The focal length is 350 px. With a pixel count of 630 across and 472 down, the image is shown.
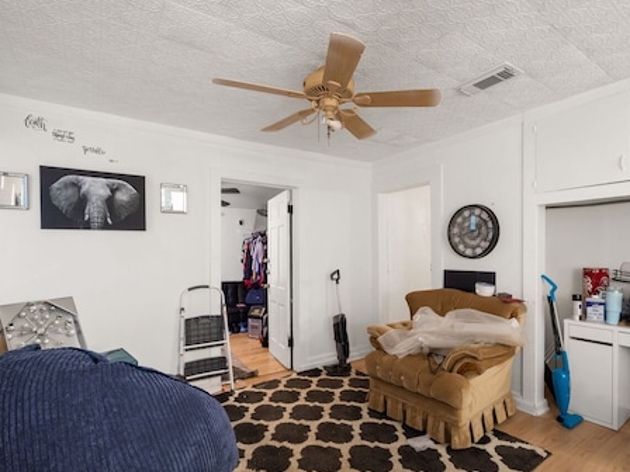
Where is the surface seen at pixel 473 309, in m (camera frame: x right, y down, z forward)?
(1.32, 0.61, 2.77)

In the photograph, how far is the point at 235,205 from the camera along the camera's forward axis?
21.2 ft

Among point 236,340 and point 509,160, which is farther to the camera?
point 236,340

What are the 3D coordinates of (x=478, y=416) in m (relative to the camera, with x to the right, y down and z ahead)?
(1.17, 1.28, 2.35)

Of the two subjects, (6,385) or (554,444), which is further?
(554,444)

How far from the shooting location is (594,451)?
2.15m

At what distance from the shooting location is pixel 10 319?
7.83 ft

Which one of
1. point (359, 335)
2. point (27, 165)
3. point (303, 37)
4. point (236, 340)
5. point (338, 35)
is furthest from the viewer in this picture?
point (236, 340)

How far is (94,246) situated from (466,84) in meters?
3.12

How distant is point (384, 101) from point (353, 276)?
2729mm

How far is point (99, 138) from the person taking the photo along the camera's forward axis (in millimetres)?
3055

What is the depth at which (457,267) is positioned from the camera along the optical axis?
11.1 ft

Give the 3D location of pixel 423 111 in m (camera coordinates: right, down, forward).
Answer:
(0.91, -1.02, 2.84)

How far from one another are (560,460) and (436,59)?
8.65 feet

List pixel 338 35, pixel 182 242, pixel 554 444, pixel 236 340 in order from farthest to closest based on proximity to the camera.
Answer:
1. pixel 236 340
2. pixel 182 242
3. pixel 554 444
4. pixel 338 35

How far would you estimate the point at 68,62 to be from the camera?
228 cm

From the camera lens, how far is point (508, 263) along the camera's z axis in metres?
2.95

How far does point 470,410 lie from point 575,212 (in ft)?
6.90

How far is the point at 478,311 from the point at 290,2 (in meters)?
2.50

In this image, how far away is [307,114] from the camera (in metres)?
2.18

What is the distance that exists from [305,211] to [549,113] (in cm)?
250

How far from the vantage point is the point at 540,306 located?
9.12ft

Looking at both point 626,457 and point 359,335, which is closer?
point 626,457
